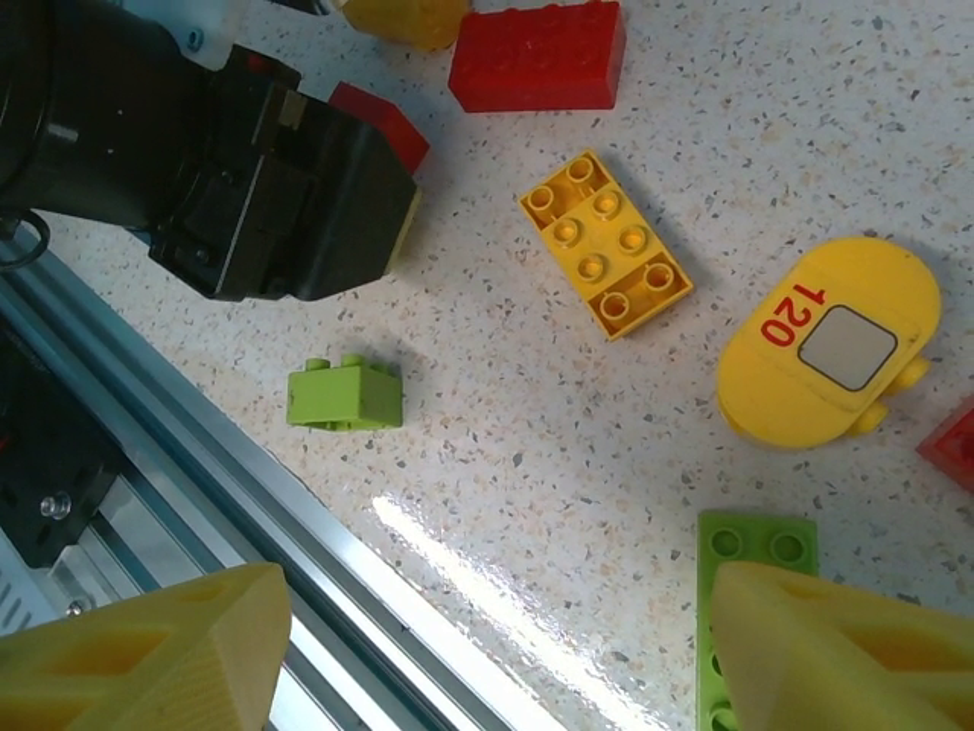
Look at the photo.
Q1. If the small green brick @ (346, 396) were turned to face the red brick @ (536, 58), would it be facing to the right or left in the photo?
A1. right

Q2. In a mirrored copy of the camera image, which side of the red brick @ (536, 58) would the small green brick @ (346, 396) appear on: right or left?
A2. right

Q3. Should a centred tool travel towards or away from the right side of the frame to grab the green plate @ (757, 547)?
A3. towards

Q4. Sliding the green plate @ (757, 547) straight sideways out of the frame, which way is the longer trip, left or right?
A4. left

